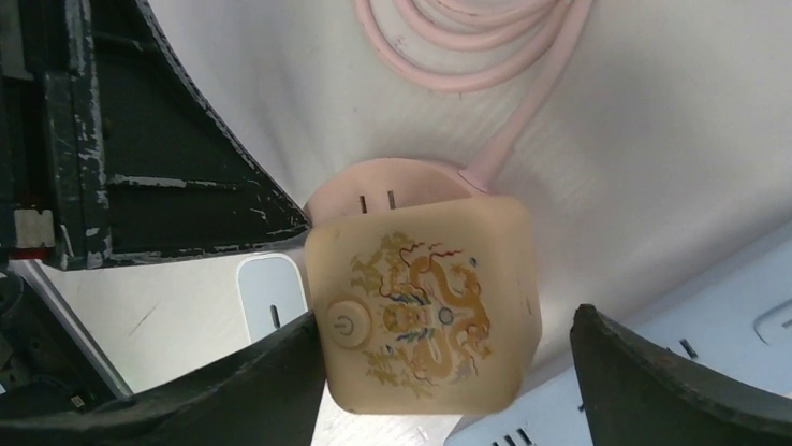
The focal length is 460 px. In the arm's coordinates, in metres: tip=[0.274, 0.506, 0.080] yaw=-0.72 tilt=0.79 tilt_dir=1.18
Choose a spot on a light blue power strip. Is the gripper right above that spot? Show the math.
Light blue power strip: pixel (741, 322)
Where the gripper would land: (448, 312)
Gap right in the picture ~ 0.091 m
Gap up in the picture ~ -0.004 m
Picture right, in the arm's axes = (cos(yaw), sin(yaw)) = (cos(-0.72), sin(-0.72)) = (0.752, -0.659)
Picture up, in the arm's axes = (-sin(yaw), cos(yaw)) = (0.659, 0.752)
Move = gap right * picture right + gap up * picture up = 0.091 * (0.752, -0.659) + (-0.004) * (0.659, 0.752) = (0.066, -0.063) m
Target = tip + move = (0.274, 0.506) + (0.066, -0.063) = (0.340, 0.443) m
Distance to move = sqrt(0.066**2 + (-0.063)**2) = 0.091 m
Lined up (within 0.02 m)? 0.091 >= 0.02, so no
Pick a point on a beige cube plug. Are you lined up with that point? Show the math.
Beige cube plug: pixel (424, 306)
Where the gripper would land: (448, 312)
Gap right in the picture ~ 0.004 m
Gap up in the picture ~ 0.010 m
Picture right, in the arm's axes = (cos(yaw), sin(yaw)) = (cos(-0.72), sin(-0.72)) = (0.752, -0.659)
Picture up, in the arm's axes = (-sin(yaw), cos(yaw)) = (0.659, 0.752)
Move = gap right * picture right + gap up * picture up = 0.004 * (0.752, -0.659) + 0.010 * (0.659, 0.752) = (0.010, 0.005) m
Target = tip + move = (0.274, 0.506) + (0.010, 0.005) = (0.284, 0.511) m
Distance to move = sqrt(0.010**2 + 0.005**2) = 0.011 m
Lined up (within 0.02 m)? 0.011 < 0.02, so yes
